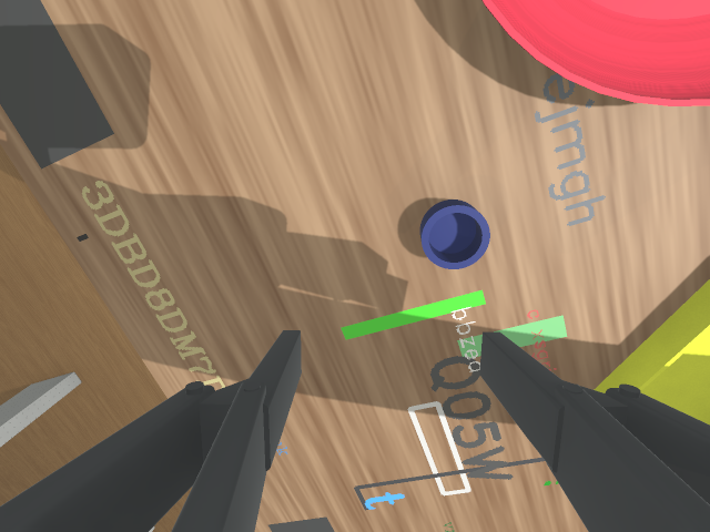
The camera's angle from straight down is 22°.
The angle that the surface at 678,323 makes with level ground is 90°.
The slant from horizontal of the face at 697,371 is 0°.
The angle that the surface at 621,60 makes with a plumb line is 59°.
